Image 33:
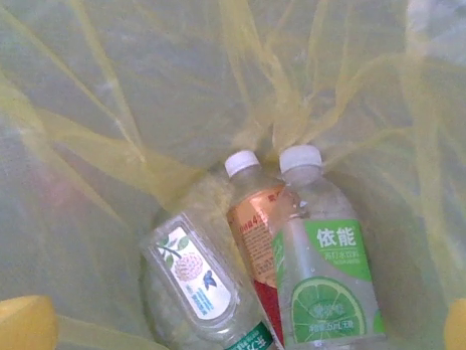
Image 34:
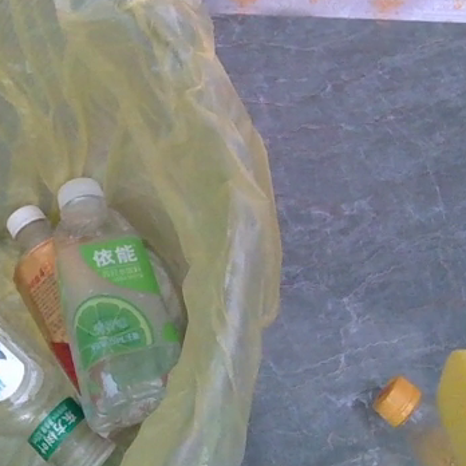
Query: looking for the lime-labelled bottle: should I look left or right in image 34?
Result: left
